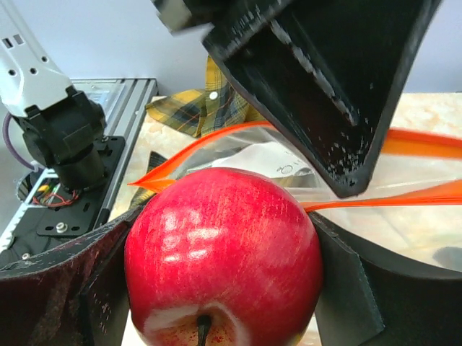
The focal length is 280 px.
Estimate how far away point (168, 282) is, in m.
0.08
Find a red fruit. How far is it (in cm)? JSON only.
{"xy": [224, 252], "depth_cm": 8.4}
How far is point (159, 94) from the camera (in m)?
0.67
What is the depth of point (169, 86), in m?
0.66
